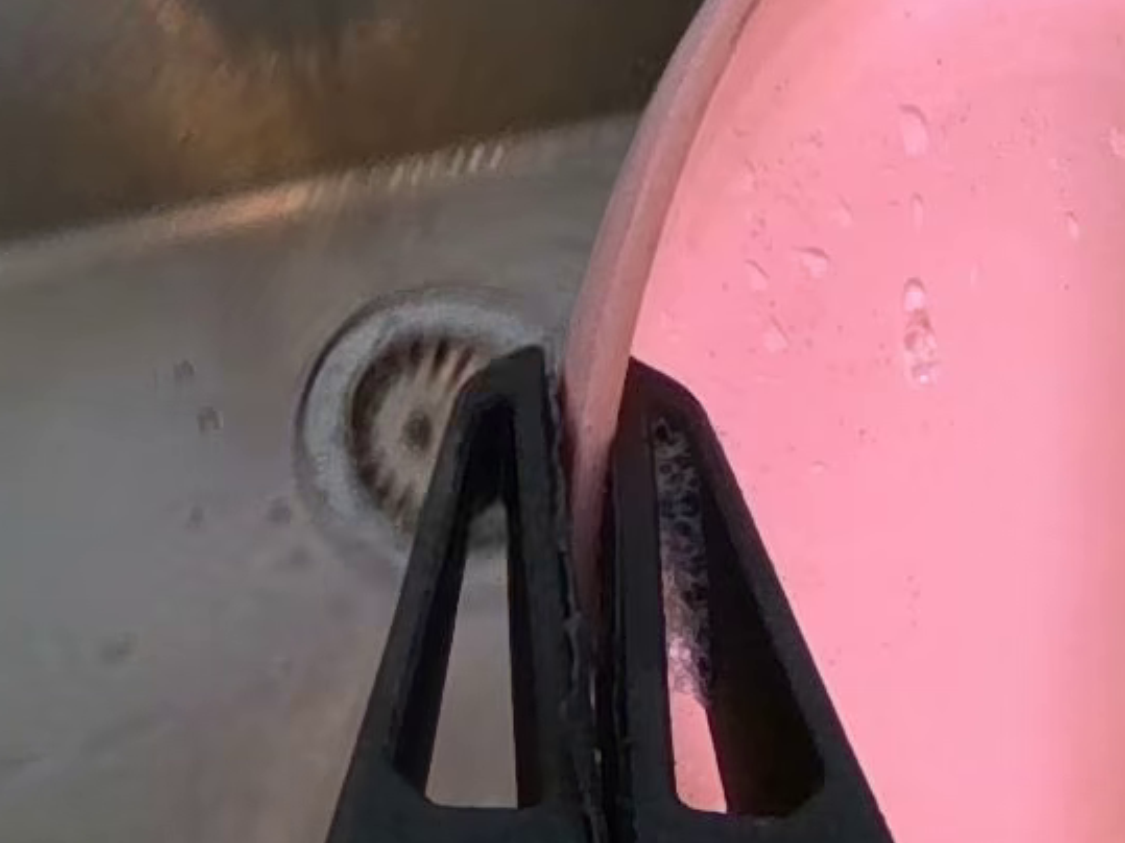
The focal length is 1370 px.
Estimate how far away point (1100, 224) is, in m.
0.195
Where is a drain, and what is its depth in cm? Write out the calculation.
Position in the image: (410, 351)
Opposite edges: (325, 514), (467, 291)
Size in pixels = sqrt((467 - 325)^2 + (514 - 291)^2) = 264 px
True size: about 9.7 cm
Depth = focal length * true size / size in pixels = 1370 * 9.7 / 264 = 50.3 cm
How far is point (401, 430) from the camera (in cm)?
47.4
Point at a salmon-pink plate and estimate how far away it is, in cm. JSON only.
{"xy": [1115, 236], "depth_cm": 19.6}
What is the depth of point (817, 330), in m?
0.173
